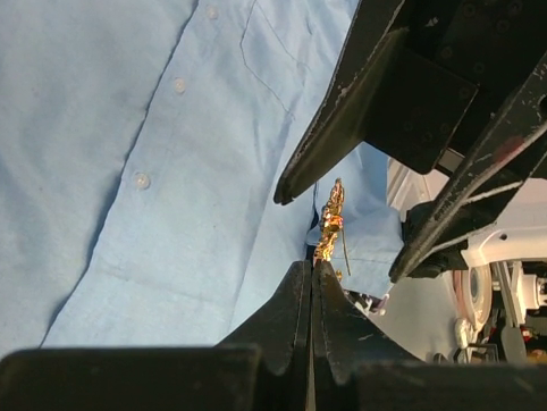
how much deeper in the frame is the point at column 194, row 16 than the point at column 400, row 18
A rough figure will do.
Around 0.22 m.
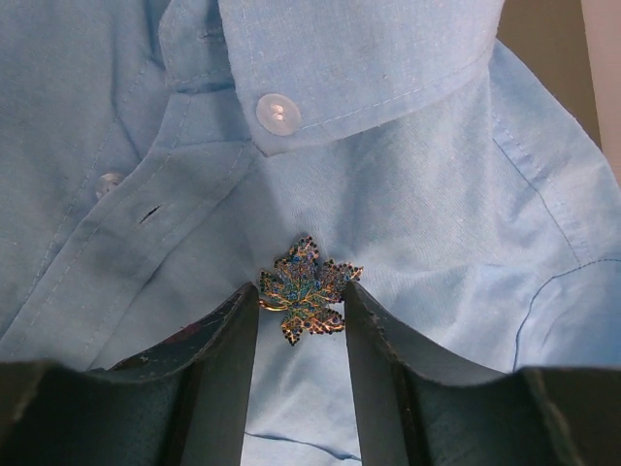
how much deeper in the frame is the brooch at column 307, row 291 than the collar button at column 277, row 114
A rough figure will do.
Around 0.05 m.
